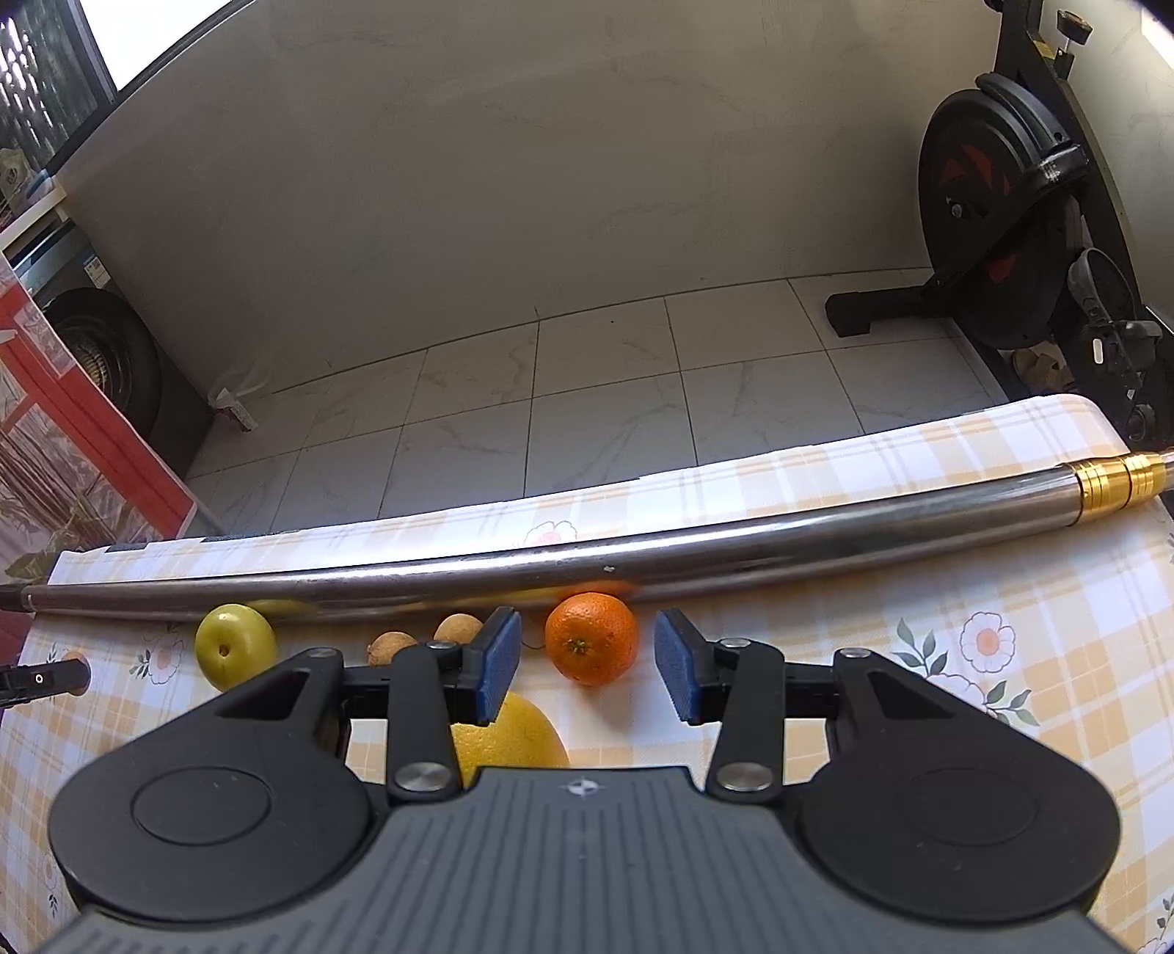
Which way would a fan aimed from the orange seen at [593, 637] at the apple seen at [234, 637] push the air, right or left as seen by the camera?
left
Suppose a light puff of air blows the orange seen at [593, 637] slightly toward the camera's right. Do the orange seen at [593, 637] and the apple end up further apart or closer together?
further apart
